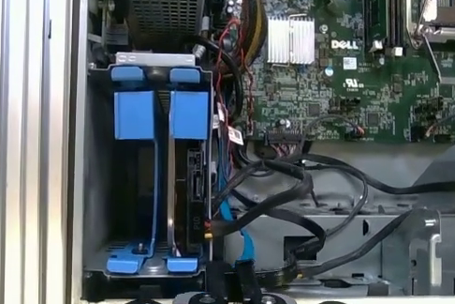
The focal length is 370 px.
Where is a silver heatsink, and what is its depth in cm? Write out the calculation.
Position in the image: (291, 36)
Endpoints: (291, 16), (291, 64)
Size in pixels = 64 - 16 = 48 px
True size ≈ 4.6 cm
Depth = focal length * true size / size in pixels = 370 * 4.6 / 48 = 35.5 cm
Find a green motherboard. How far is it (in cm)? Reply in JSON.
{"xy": [389, 90], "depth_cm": 35.7}
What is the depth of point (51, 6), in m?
0.357
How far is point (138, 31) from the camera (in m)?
0.295
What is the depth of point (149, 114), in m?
0.205
